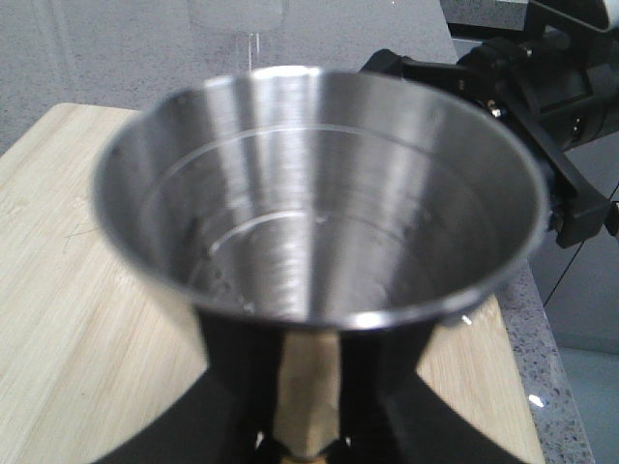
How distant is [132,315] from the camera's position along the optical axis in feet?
0.684

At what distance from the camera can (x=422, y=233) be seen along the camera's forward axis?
0.345ft

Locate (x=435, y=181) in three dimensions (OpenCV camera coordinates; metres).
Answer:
(0.026, -0.006, 0.099)

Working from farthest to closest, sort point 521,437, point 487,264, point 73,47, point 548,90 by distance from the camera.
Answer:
point 73,47
point 548,90
point 521,437
point 487,264

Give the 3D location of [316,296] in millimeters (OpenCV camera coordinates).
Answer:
(2, 22, 126)

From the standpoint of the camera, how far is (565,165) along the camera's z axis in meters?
0.204

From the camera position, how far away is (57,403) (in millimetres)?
178

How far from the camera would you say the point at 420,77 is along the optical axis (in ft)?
0.873

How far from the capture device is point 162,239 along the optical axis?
8.9 cm

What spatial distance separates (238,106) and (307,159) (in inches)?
0.81

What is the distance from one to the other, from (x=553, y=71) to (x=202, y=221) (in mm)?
207

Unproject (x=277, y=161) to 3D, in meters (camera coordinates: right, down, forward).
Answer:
(-0.008, -0.012, 0.108)

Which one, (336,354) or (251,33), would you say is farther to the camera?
(251,33)

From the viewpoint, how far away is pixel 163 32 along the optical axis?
1.639ft

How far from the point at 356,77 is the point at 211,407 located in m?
0.067

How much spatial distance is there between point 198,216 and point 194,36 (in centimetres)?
45.0

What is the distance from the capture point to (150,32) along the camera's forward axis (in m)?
0.497

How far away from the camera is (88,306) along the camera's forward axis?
0.210 metres

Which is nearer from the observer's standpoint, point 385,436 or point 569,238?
point 385,436

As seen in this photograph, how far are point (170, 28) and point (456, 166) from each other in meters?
0.487

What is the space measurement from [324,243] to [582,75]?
19.1 cm

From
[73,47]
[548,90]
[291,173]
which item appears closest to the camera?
[291,173]

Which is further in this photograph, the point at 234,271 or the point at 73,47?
the point at 73,47
